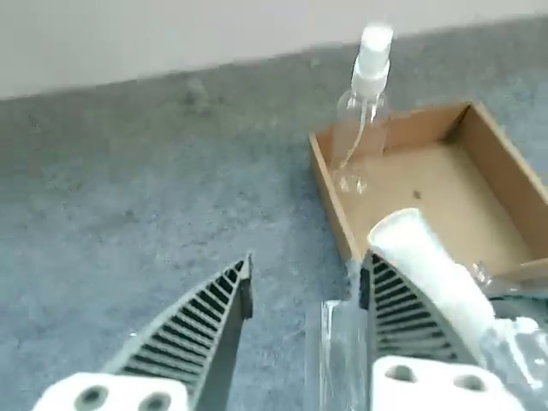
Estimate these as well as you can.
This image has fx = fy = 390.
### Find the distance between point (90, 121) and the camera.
Point (90, 121) sits about 41.5 cm away.

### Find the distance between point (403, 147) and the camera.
Point (403, 147) sits about 36.6 cm away.

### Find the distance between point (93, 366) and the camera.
Point (93, 366) sits about 26.9 cm away.

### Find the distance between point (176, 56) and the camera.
Point (176, 56) sits about 44.3 cm away.

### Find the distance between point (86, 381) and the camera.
Point (86, 381) sits about 7.5 cm away.

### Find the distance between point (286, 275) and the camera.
Point (286, 275) sits about 30.0 cm away.

